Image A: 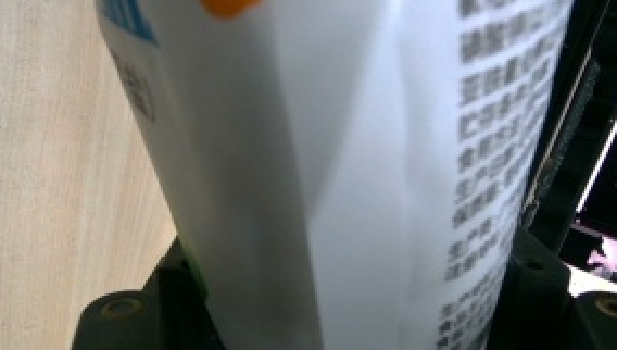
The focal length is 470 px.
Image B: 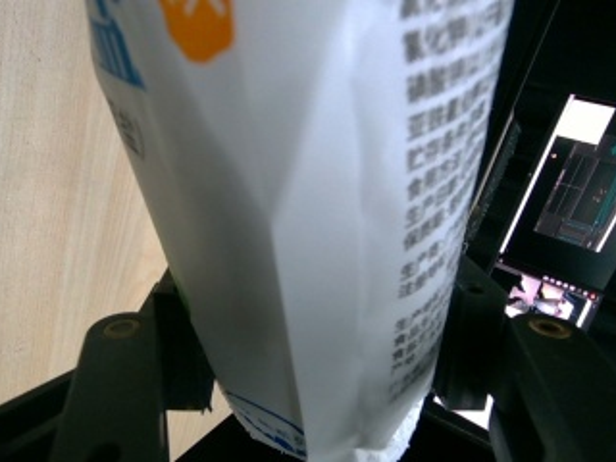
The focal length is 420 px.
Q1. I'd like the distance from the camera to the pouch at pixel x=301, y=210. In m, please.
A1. 0.048 metres.

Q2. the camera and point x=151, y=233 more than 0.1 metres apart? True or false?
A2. True.

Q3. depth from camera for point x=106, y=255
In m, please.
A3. 0.227 metres.

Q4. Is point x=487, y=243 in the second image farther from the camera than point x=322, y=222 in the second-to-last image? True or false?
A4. True.

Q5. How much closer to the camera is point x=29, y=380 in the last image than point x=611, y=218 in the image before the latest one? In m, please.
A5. 1.207 metres.

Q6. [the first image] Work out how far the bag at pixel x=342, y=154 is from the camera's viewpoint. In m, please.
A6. 0.048 metres.

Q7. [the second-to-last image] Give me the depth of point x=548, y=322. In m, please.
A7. 0.079 metres.

